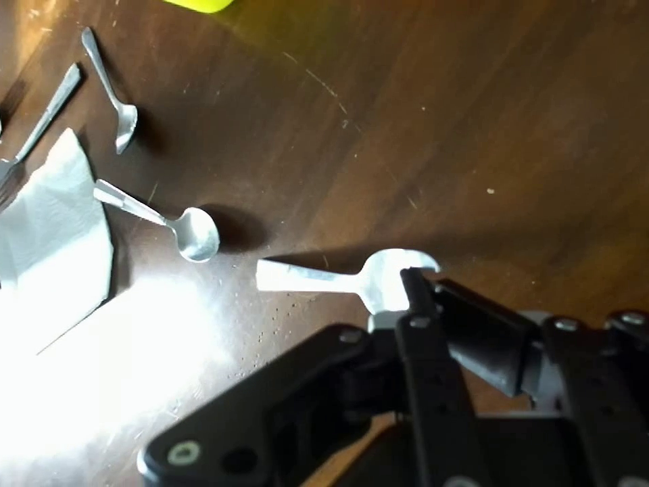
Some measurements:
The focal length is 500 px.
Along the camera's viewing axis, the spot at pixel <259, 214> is 31 cm out.
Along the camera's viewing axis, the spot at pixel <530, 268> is 22 cm out.
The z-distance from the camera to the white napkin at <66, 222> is 43 cm.
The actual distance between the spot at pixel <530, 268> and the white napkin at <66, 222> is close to 38 cm.
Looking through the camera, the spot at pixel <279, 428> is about 9 cm away.
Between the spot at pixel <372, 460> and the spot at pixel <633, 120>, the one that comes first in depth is the spot at pixel <372, 460>.
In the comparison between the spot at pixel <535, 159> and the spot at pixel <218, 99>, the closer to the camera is the spot at pixel <535, 159>.
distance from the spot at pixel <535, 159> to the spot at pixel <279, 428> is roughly 17 cm
